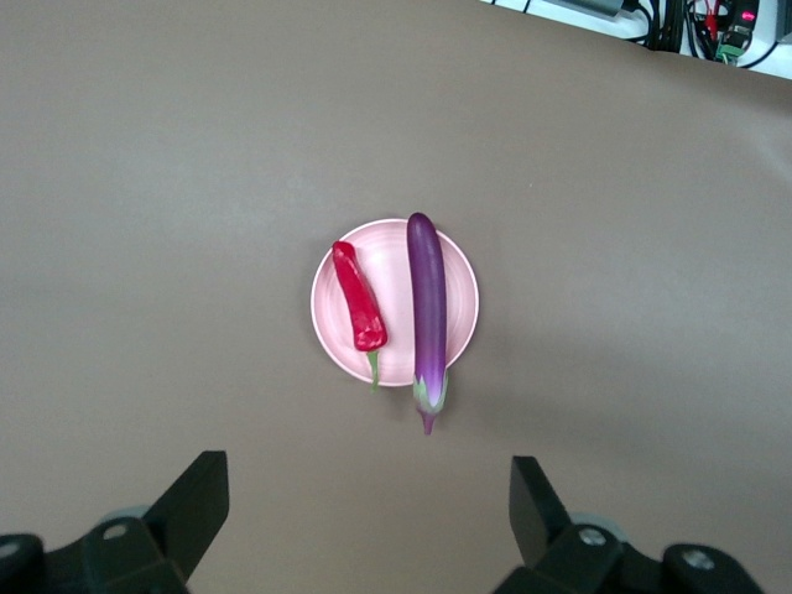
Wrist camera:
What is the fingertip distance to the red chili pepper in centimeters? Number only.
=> 39.2
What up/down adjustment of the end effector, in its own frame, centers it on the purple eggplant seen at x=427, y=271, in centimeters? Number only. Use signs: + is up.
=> 6.3
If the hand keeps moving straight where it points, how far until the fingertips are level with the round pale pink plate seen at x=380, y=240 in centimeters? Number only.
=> 43.0
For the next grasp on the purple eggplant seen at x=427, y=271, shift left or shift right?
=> right
